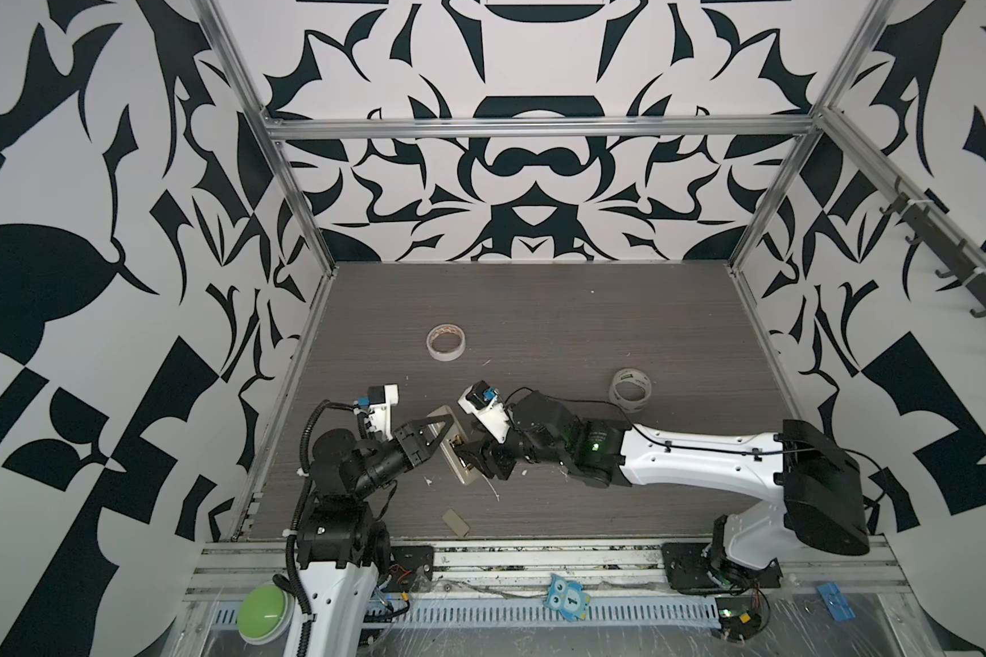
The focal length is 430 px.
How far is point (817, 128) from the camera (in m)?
0.924
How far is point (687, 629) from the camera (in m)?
0.703
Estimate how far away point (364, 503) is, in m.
0.603
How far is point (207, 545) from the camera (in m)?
0.785
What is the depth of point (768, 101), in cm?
92.2
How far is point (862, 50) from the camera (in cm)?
81.6
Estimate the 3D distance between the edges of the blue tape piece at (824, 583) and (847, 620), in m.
0.054
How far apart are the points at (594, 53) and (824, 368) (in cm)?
82.4
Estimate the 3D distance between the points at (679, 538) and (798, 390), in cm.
49.6
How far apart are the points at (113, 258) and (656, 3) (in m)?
0.964
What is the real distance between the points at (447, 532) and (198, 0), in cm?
103.5
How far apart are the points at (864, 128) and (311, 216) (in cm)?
125.5
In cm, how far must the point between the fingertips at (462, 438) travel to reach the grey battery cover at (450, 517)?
19.5
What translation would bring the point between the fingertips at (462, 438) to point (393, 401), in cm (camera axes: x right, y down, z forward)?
-10.9, -6.8, -2.4
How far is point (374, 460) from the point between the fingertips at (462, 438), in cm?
14.7
